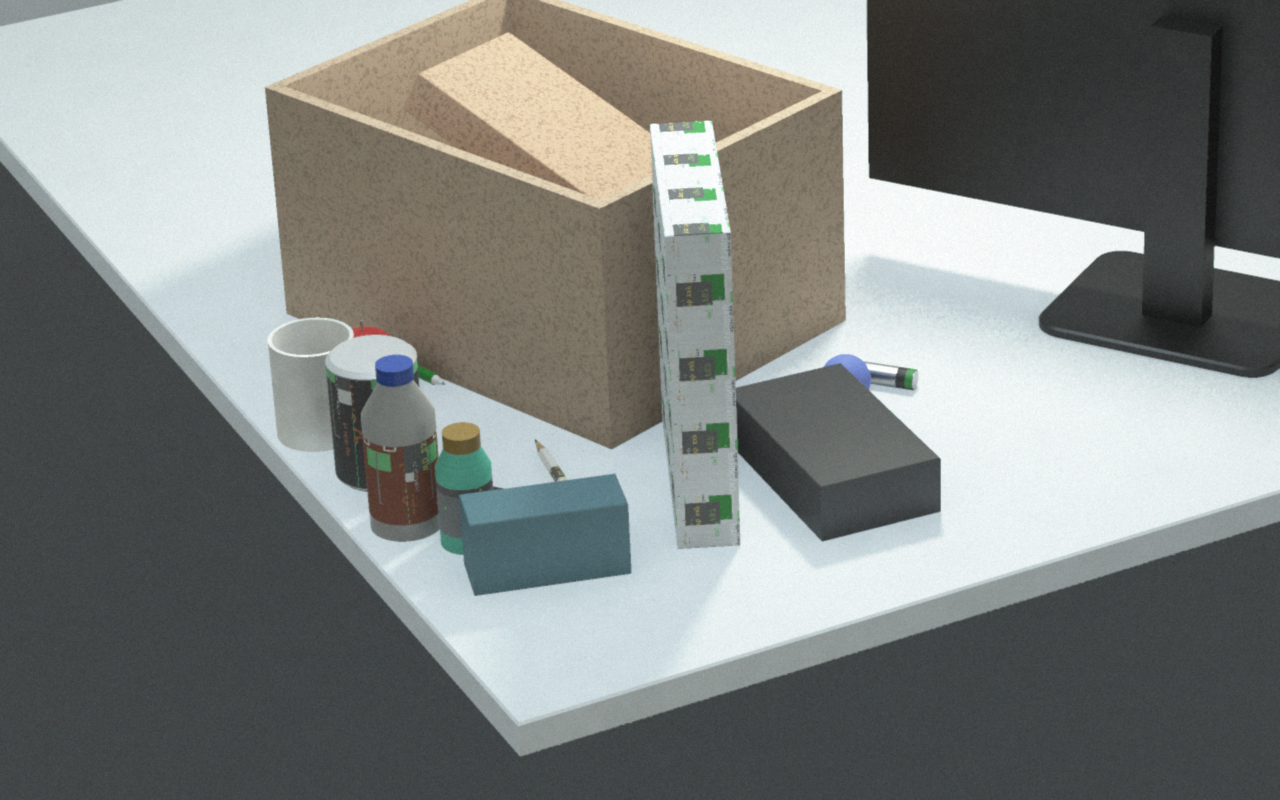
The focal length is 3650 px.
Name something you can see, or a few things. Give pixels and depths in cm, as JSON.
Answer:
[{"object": "block", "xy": [545, 534], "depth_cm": 280.4}]

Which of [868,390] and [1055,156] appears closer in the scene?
[868,390]

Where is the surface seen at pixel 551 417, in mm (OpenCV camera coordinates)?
(-74, 15, 3054)

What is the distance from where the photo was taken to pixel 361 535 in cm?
290.7

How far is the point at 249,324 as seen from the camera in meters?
3.246

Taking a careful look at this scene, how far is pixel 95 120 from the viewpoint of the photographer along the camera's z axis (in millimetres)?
3662

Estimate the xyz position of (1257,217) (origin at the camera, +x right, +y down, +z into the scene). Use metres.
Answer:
(0.525, -0.155, 3.100)

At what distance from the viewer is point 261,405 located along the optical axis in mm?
3109

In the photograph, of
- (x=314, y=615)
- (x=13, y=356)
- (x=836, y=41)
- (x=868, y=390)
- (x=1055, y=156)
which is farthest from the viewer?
(x=13, y=356)

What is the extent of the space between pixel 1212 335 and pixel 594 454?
1.809ft

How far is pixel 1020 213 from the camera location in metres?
3.383

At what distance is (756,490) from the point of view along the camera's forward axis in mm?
2945

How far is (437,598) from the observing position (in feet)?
9.242

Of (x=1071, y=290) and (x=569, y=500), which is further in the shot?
(x=1071, y=290)

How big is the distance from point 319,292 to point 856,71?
732 mm

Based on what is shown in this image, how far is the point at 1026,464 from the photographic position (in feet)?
9.728

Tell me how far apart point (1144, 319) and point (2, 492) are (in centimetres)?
172.3

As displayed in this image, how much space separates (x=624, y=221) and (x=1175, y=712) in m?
1.184
